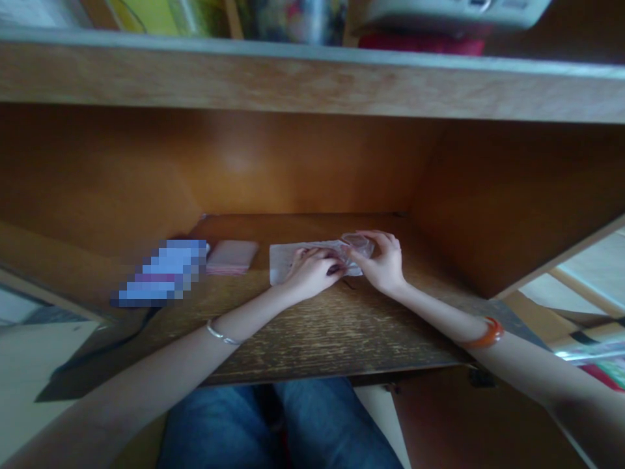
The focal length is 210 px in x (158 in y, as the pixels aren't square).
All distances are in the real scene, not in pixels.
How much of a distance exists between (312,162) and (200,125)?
0.221 m

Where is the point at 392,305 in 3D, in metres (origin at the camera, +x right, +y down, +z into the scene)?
(0.127, 0.150, 0.320)

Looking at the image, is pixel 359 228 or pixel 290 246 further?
pixel 359 228

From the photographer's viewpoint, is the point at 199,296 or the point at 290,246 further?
the point at 290,246

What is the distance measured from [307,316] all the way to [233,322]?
0.102 m

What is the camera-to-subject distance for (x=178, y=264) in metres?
0.366

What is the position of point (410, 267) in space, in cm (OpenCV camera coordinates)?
(19.6, 8.7, 40.3)

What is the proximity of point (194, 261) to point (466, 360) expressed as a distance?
1.539 feet

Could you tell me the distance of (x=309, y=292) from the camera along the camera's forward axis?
314 mm

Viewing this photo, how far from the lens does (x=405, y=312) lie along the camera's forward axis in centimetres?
30.9

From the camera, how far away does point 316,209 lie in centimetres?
57.6

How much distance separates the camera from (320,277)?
32.5cm

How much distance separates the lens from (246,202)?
1.760 ft

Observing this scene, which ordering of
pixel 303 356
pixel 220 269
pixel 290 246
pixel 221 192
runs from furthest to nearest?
pixel 221 192 > pixel 290 246 > pixel 220 269 > pixel 303 356

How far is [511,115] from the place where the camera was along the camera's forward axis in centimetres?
10.9

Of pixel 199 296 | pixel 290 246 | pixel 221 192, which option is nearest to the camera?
pixel 199 296

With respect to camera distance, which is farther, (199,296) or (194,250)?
(194,250)

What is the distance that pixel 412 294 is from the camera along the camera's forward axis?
0.274 m

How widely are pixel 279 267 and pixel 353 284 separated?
14.4cm

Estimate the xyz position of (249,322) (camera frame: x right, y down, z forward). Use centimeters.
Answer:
(-7.8, 14.7, 26.6)

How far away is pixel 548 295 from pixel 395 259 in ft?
1.387

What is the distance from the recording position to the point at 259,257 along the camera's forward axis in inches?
16.72

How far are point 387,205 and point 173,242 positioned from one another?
48.9 cm
